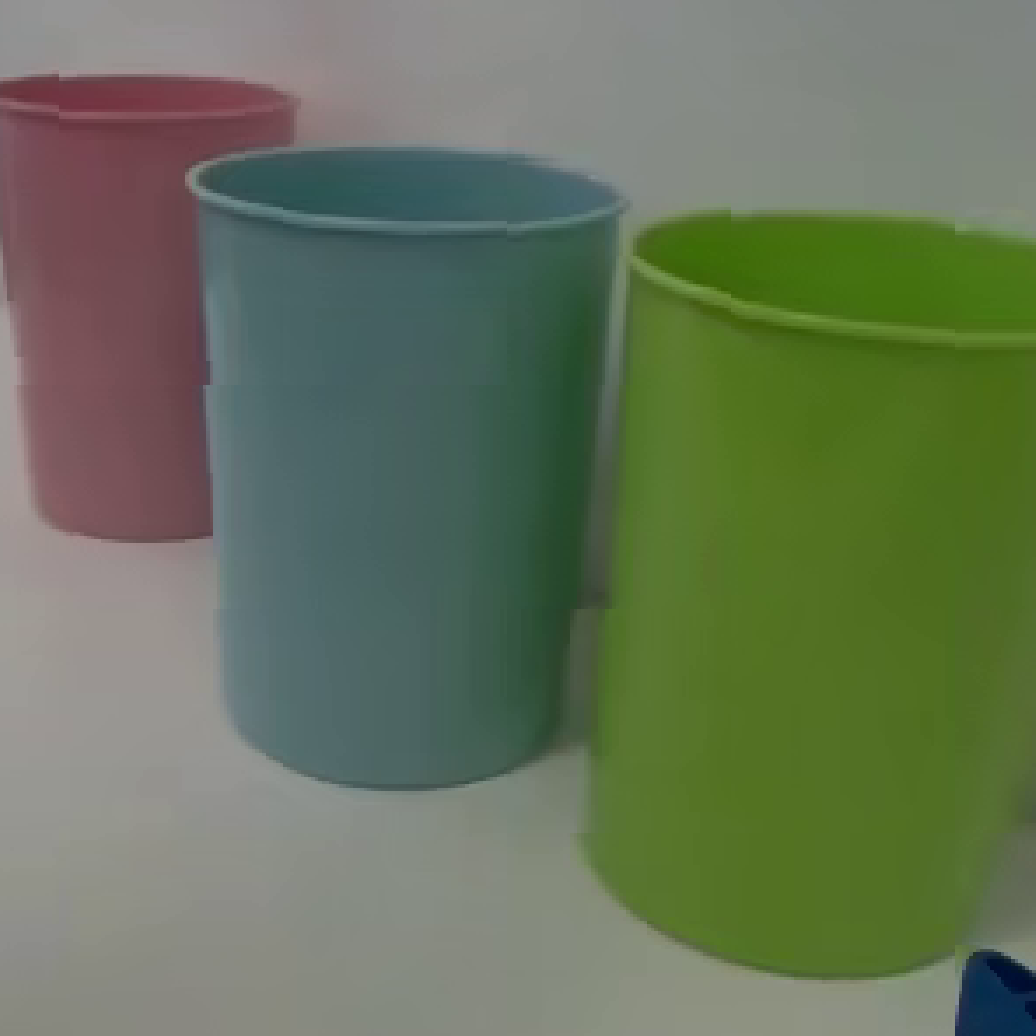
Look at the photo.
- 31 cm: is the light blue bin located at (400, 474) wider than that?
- Nope
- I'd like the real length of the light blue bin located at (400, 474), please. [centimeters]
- 26.9 cm
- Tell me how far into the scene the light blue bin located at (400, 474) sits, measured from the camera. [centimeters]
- 48.8 cm
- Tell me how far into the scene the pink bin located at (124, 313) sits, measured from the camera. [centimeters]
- 69.2 cm
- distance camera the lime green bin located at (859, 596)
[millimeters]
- 394 mm
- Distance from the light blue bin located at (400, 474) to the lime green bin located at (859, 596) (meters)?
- 0.170 m
